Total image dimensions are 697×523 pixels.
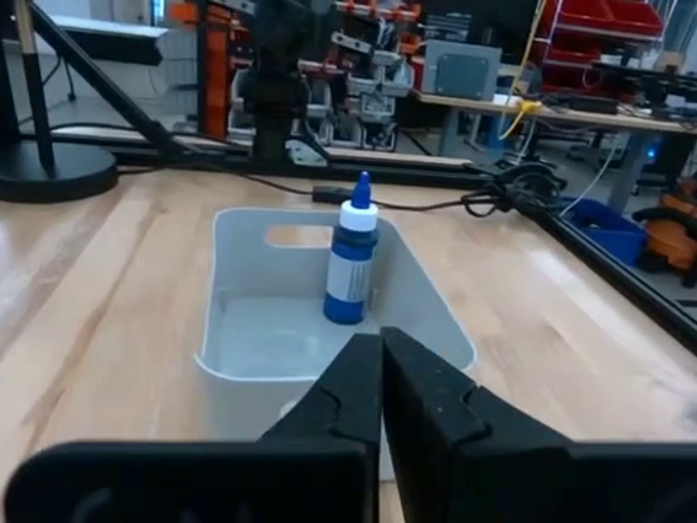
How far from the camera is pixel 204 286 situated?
1.330ft

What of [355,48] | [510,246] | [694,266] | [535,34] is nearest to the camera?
[510,246]

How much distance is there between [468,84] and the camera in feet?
7.058

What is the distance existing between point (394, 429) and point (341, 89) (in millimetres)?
2224

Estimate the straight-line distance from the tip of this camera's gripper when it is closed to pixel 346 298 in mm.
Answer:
254

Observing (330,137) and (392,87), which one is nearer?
(392,87)

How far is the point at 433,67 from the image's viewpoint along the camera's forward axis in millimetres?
2122

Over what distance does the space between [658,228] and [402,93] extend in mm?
1536

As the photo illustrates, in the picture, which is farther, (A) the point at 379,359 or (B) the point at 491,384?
(B) the point at 491,384

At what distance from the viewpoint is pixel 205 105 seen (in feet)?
7.940

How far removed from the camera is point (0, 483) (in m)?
0.226

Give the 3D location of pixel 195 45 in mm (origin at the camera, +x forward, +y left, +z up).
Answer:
(2342, 772, 1084)

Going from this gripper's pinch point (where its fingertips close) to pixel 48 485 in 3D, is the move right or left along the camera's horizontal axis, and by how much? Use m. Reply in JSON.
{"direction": "left", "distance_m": 0.031}

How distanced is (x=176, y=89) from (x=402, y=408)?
9.045 ft

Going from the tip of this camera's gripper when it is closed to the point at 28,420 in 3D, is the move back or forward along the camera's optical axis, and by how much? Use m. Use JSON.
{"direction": "forward", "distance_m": 0.151}

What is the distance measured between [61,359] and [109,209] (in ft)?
0.841

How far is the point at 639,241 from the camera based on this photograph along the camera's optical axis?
2454mm

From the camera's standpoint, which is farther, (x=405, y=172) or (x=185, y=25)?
(x=185, y=25)

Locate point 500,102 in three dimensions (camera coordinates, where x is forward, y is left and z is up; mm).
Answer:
(2178, -692, 727)

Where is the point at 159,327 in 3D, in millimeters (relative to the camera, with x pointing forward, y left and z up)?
(349, 143, -50)

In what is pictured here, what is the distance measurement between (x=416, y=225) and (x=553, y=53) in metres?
3.794

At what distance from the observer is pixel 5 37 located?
56.8cm

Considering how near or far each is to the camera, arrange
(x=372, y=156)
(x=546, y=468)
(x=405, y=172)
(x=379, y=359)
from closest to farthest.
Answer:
(x=546, y=468) → (x=379, y=359) → (x=405, y=172) → (x=372, y=156)

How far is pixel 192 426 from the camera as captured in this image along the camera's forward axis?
27.3cm

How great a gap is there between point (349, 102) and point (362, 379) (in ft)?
7.304

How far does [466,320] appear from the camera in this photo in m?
0.413

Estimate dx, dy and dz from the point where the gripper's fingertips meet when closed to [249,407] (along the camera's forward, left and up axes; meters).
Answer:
(0.098, 0.051, -0.045)
